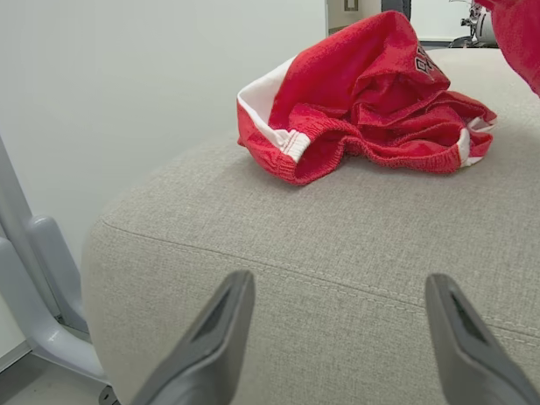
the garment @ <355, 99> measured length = 7.0 inches.
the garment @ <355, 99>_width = 4.3 inches.
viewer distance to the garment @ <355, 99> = 15.0 inches.
